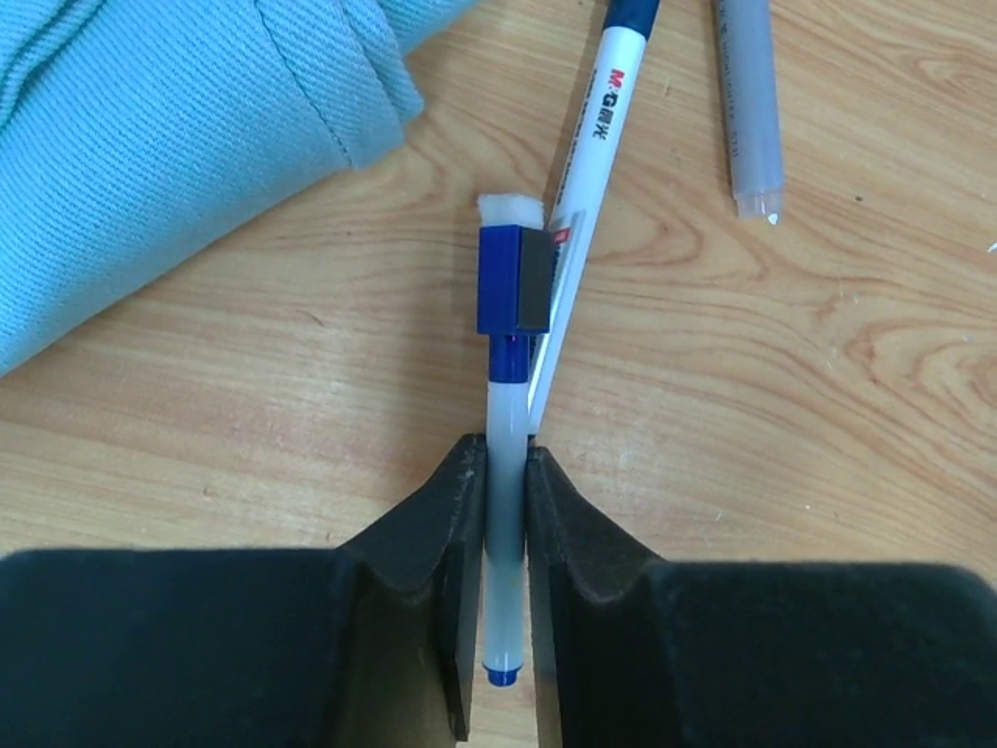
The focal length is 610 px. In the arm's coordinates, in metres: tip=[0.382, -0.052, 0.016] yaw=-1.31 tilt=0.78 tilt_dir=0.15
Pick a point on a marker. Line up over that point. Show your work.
Marker: pixel (611, 116)
Spot straight below the gripper: (505, 455)
Gap right in the image ≈ 0.021 m
Gap up in the image ≈ 0.078 m
Image right, in the arm's axes = (cos(yaw), sin(yaw)) = (cos(-1.31), sin(-1.31)) = (0.258, -0.966)
Image up, in the arm's axes = (-sin(yaw), cos(yaw)) = (0.966, 0.258)
Move = gap right · image right + gap up · image up = 0.021 · (0.258, -0.966) + 0.078 · (0.966, 0.258) = (0.081, 0.000) m
Goal = tip + move = (0.382, -0.052) + (0.081, 0.000) = (0.463, -0.052) m
Length of the move = √(0.081² + 0.000²) = 0.081 m
Already lined up (within 0.02 m)? 0.081 ≥ 0.02, so no
